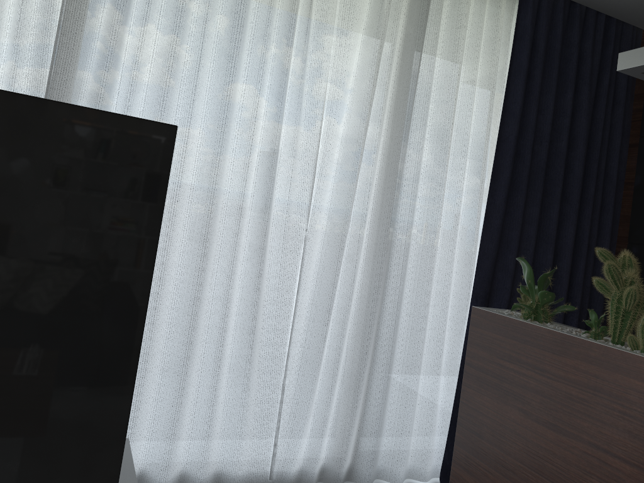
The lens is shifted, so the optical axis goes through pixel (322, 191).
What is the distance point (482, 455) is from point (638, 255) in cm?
182

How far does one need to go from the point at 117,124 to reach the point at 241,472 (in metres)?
1.93

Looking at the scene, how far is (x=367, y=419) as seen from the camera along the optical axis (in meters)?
2.59

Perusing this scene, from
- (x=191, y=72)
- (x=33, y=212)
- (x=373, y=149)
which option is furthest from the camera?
(x=373, y=149)

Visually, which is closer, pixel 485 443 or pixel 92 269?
pixel 92 269

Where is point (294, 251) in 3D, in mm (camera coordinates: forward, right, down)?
(2436, -123, 260)

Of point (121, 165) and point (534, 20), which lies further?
point (534, 20)

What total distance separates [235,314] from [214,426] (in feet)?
1.50

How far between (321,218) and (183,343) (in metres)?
0.79

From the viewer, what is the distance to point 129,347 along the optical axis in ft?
2.97

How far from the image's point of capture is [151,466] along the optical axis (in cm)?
221

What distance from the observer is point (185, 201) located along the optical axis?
2.28 meters

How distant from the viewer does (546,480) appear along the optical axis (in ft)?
5.02

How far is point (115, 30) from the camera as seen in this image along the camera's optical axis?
208 cm

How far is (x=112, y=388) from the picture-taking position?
89 centimetres

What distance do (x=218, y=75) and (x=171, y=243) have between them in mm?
717

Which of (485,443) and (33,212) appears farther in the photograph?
(485,443)

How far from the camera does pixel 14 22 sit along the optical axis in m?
2.03

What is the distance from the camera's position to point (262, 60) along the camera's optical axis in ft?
7.74

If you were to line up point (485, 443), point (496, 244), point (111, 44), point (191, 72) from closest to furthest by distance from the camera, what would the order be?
point (485, 443) → point (111, 44) → point (191, 72) → point (496, 244)

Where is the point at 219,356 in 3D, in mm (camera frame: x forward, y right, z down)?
(2287, -423, 677)

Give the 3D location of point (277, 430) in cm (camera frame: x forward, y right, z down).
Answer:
(241, -19, 103)

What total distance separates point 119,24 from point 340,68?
950 mm
